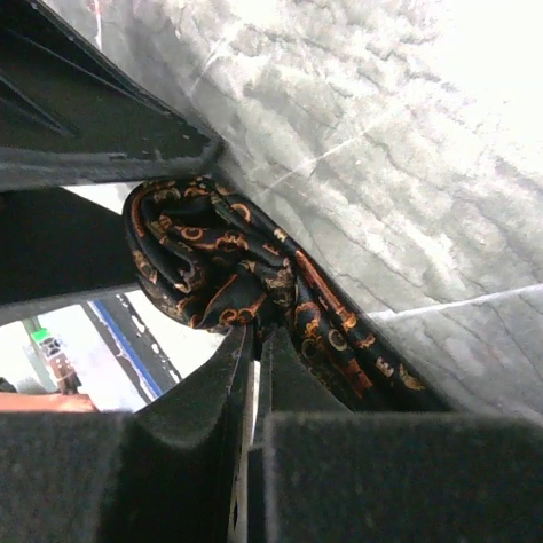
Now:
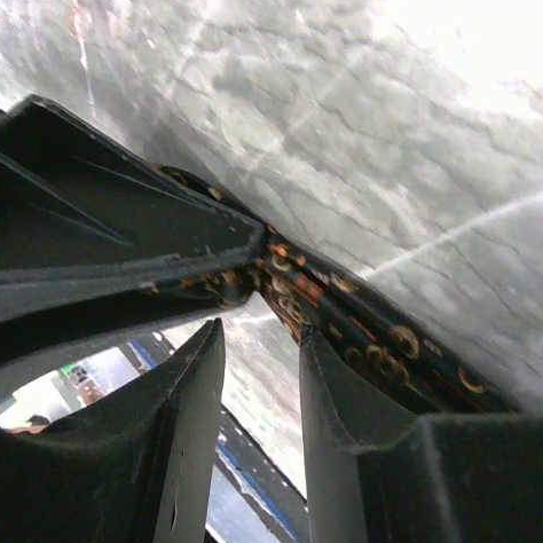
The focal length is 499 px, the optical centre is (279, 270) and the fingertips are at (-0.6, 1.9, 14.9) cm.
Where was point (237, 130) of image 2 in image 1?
[263, 142]
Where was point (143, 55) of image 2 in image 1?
[167, 45]
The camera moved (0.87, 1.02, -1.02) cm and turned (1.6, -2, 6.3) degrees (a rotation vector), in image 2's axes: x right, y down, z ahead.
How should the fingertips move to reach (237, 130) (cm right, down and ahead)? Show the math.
Match in image 1: (263, 142)
Lens distortion: small
Corrected for the turn = (263, 142) rotated by (-1.6, 2, -6.3) degrees = (267, 158)
Parallax in x = 267 - 237 = 30 px
Pixels from centre = 267 - 279 = -12 px
Depth = (focal length * move right - pixels from centre * move ahead) / parallax = (499 * 0.87 - (-12) * (-1.02)) / 30 = (434.13 - 12.24) / 30 = 421.89 / 30 = 14.1 cm
Right of the camera = (x - centre x) * depth / focal length = (237 - 279) * 14.1 / 499 = -1.2 cm
Down from the camera = (y - centre y) * depth / focal length = (130 - 270) * 14.1 / 499 = -4.0 cm
From the fingertips = (right, down, depth) - fingertips = (-1.2, -4.0, 14.1) - (-0.6, 1.9, 14.9) = (-0.6, -5.9, -0.8) cm
Between the fingers? no
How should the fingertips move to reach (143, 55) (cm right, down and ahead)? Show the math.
Match in image 1: (167, 45)
Lens distortion: small
Corrected for the turn = (167, 45) rotated by (-1.6, 2, -6.3) degrees = (164, 76)
Parallax in x = 164 - 143 = 21 px
Pixels from centre = 164 - 279 = -115 px
Depth = (focal length * move right - pixels from centre * move ahead) / parallax = (499 * 0.87 - (-115) * (-1.02)) / 21 = (434.13 - 117.3) / 21 = 316.83 / 21 = 15.1 cm
Right of the camera = (x - centre x) * depth / focal length = (143 - 279) * 15.1 / 499 = -4.1 cm
Down from the camera = (y - centre y) * depth / focal length = (55 - 270) * 15.1 / 499 = -6.5 cm
From the fingertips = (right, down, depth) - fingertips = (-4.1, -6.5, 15.1) - (-0.6, 1.9, 14.9) = (-3.5, -8.4, 0.2) cm
Between the fingers? no
